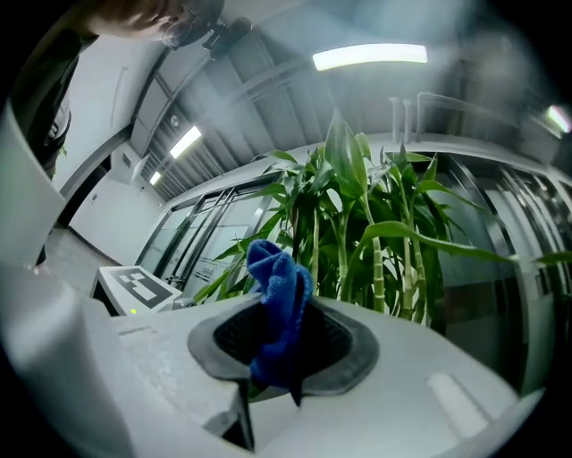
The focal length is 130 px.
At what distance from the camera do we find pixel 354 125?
1471mm

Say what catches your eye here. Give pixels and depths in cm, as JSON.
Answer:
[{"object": "cloth", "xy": [279, 301], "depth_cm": 8.0}]

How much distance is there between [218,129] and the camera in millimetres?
1952

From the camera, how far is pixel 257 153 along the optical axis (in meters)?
2.262

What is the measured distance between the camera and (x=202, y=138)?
6.954 ft

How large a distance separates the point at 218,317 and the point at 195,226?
226.6cm

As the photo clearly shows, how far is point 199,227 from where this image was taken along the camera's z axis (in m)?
1.637

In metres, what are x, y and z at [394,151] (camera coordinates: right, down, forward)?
(1.129, -0.792, 1.071)

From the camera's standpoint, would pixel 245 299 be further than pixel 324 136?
No

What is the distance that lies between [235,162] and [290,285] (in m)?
2.957

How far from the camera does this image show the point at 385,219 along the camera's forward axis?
9.40 inches

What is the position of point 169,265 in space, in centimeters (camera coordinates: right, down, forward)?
(-172.7, 55.9, 157.1)

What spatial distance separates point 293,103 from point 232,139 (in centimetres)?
126.1

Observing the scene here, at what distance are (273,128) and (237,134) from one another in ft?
2.236

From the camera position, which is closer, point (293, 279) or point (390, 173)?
point (293, 279)

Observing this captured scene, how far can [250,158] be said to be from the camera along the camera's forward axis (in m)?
2.389

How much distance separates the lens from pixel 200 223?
67.25 inches

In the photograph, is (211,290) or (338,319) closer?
(338,319)
